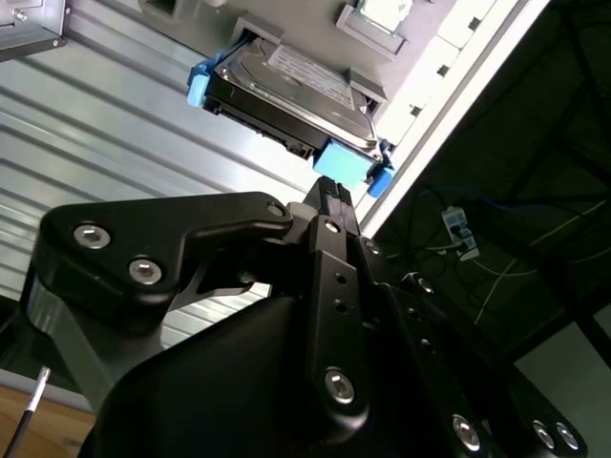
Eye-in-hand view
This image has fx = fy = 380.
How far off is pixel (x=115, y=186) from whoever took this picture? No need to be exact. 40 centimeters
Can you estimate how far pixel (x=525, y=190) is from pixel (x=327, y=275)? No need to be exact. 140 centimeters
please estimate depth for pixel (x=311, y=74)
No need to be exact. 26 centimeters
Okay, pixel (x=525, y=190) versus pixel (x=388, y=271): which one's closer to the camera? pixel (x=388, y=271)
